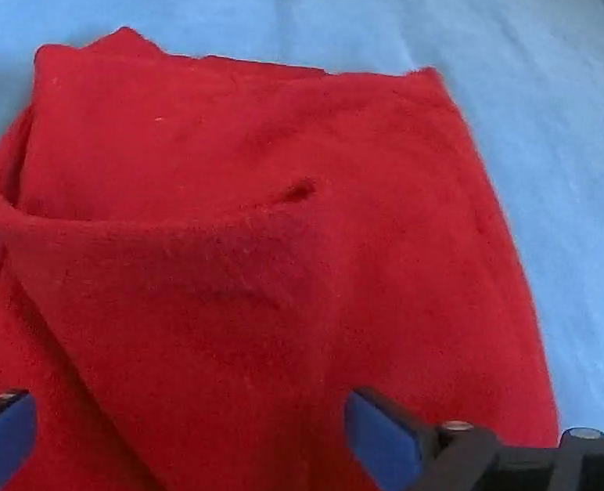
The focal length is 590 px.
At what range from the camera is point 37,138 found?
0.674 feet

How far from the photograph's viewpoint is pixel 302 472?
0.531 feet

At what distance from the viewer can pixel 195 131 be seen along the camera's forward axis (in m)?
0.234

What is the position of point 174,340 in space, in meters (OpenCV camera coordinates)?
(-0.036, 0.027, 0.163)

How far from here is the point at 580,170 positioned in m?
0.388

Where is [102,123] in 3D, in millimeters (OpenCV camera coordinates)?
(-80, -50, 223)

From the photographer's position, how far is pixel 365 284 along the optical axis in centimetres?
20.2

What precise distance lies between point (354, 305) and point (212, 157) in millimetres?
82

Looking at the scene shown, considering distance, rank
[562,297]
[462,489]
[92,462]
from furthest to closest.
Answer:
[562,297] > [92,462] > [462,489]

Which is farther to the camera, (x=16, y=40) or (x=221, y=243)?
(x=16, y=40)

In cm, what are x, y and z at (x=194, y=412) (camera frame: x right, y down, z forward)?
(-3.0, 4.7, 15.8)

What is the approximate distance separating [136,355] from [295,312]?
4.9 cm

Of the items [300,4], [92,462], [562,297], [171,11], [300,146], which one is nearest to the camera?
[92,462]

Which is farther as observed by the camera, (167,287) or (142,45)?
(142,45)

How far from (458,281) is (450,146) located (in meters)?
0.085

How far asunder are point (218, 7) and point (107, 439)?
30.7 cm

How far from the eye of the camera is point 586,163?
400 millimetres

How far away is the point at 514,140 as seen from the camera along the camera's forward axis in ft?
1.239

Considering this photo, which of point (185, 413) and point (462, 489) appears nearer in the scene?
point (462, 489)

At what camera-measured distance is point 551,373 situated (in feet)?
0.828

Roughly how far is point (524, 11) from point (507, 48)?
5.67 inches

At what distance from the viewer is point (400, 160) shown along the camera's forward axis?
0.841 ft
